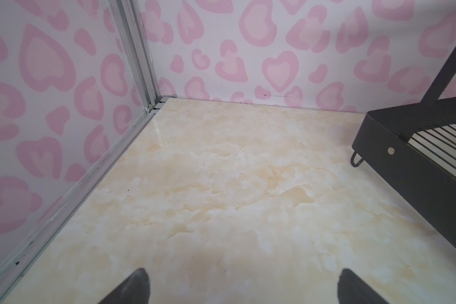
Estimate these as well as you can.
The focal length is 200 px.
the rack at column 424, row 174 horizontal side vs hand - Right.
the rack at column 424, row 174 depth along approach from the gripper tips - 111 millimeters.
